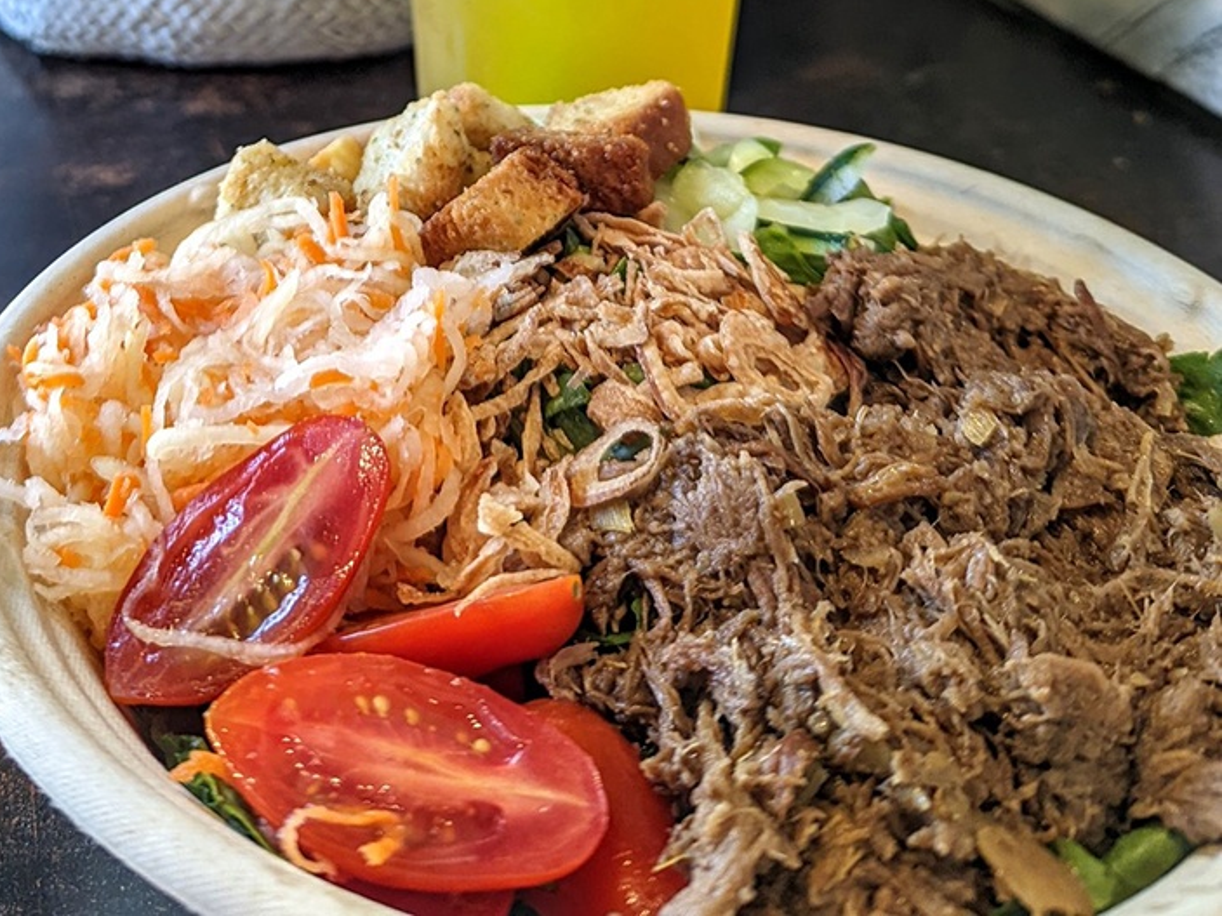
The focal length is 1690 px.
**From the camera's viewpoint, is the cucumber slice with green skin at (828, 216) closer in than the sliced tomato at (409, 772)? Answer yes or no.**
no

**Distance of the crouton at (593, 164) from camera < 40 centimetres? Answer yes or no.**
yes

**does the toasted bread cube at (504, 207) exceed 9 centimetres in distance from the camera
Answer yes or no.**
yes

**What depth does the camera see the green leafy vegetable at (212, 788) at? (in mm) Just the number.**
176

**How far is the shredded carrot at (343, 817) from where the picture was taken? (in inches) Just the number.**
7

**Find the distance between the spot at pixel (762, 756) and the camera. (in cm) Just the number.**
17

